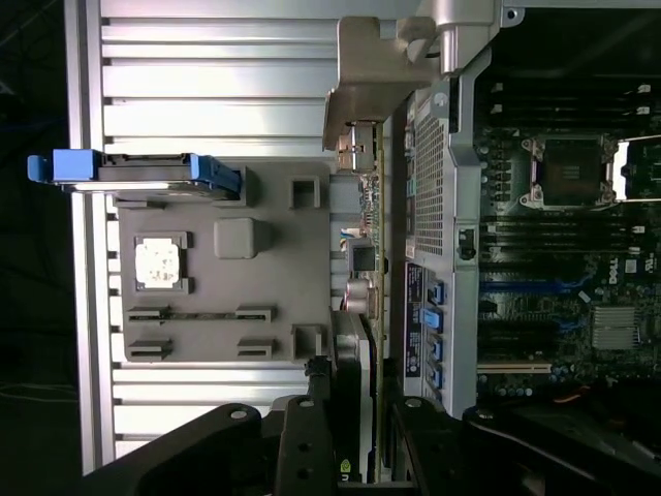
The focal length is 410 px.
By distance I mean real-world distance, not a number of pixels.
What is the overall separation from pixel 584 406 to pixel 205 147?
450 millimetres

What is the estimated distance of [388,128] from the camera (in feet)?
1.365

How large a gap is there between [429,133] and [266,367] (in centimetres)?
28.8

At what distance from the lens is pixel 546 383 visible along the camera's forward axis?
0.417m

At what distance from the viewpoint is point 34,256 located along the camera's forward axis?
1264mm

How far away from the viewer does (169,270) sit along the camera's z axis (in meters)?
0.410

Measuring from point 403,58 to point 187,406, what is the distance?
43.2 centimetres

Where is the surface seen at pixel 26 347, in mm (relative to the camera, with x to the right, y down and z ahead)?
(-974, 303, 1292)

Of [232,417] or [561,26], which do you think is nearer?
[232,417]

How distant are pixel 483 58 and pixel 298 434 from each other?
26.8cm

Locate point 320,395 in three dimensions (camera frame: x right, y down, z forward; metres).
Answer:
(-0.002, 0.041, 0.116)

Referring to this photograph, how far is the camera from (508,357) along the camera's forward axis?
418 mm

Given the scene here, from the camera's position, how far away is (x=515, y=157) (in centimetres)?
40.4

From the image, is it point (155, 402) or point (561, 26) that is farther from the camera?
point (155, 402)

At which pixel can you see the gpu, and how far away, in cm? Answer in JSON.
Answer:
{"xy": [369, 300], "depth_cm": 14.7}

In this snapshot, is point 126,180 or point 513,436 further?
point 126,180

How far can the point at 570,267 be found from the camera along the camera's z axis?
41.3cm

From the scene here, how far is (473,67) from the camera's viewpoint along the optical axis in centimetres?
26.8
